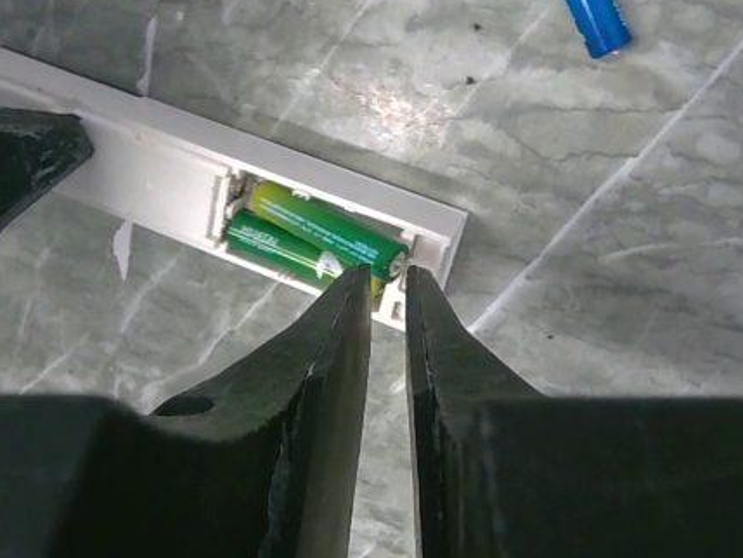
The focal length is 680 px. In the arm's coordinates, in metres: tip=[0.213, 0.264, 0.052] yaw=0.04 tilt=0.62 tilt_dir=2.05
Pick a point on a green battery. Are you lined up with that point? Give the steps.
Green battery: at (307, 219)
Going straight down, the gripper lands at: (417, 244)
Offset right in the image: about -0.027 m
Offset up in the image: about 0.006 m
Image right, in the arm's axes = (cos(yaw), sin(yaw)) = (cos(0.04), sin(0.04)) = (0.999, 0.040)
Image up, in the arm's axes = (-sin(yaw), cos(yaw)) = (-0.040, 0.999)
Move = offset right * image right + offset up * image up = -0.027 * (0.999, 0.040) + 0.006 * (-0.040, 0.999) = (-0.027, 0.005) m
New position = tip + move = (0.213, 0.264) + (-0.027, 0.005) = (0.186, 0.269) m
Distance to move = sqrt((-0.027)^2 + 0.005^2) = 0.027 m
Lined up (within 0.02 m)? 0.027 >= 0.02, so no
